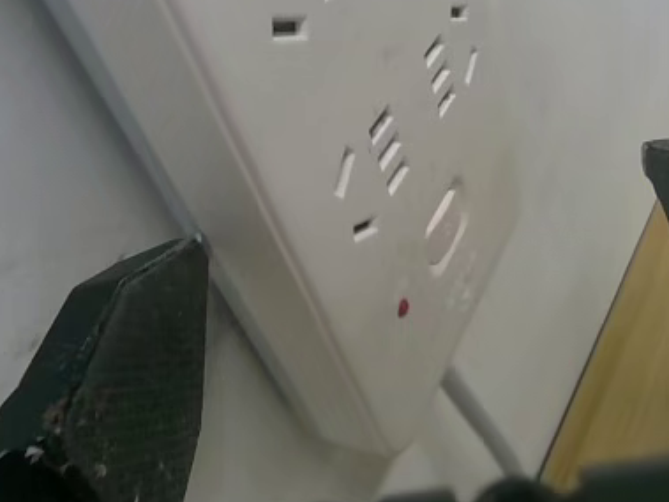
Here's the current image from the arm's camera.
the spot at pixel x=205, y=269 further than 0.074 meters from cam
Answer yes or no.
Yes.

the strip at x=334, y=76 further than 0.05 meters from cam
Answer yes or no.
Yes.

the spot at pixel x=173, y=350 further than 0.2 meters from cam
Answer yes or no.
No.

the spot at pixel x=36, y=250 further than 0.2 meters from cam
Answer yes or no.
No.

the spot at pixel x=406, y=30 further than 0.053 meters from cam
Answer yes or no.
Yes.

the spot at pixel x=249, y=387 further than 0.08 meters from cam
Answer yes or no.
Yes.

